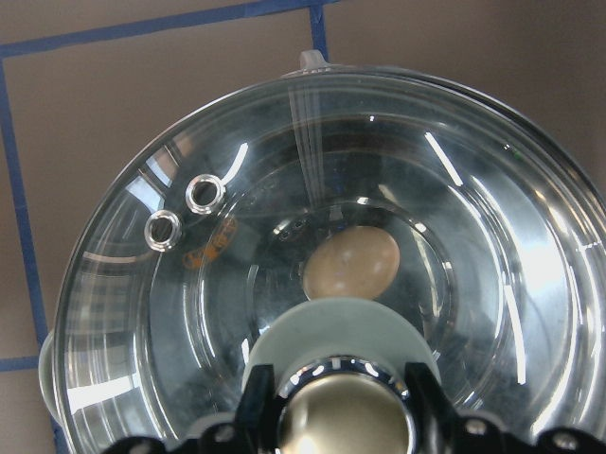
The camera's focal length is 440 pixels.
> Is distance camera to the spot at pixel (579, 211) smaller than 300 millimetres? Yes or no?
Yes.
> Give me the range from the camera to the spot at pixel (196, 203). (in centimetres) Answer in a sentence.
Measured from the camera, the spot at pixel (196, 203) is 21.2 centimetres away.
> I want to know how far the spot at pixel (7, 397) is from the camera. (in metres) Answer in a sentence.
In camera coordinates, the spot at pixel (7, 397) has a depth of 0.341 metres.
